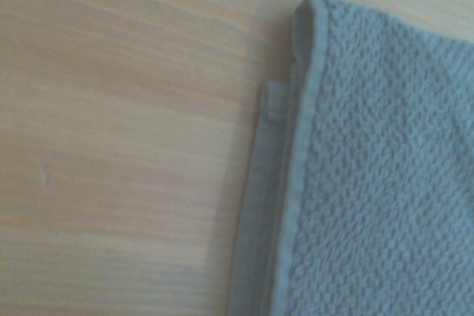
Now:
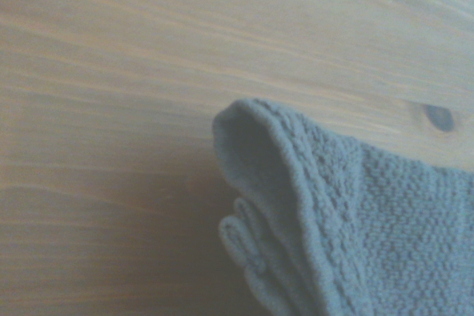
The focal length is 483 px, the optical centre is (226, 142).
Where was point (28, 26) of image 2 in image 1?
out of view
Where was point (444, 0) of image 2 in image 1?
out of view
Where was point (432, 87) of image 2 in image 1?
out of view
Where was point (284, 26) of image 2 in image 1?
out of view
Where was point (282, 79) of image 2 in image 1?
out of view
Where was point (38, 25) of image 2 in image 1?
out of view
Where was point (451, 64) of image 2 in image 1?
out of view
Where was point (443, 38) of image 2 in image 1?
out of view
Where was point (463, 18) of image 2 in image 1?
out of view
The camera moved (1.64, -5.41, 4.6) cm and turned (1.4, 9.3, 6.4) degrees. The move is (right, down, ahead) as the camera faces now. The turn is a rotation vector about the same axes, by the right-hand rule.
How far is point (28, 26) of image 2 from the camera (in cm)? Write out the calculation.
Match in image 1: out of view, so can't triangulate
Depth ≈ 15.6 cm
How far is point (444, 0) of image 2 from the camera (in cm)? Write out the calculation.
Match in image 1: out of view, so can't triangulate
Depth ≈ 28.8 cm
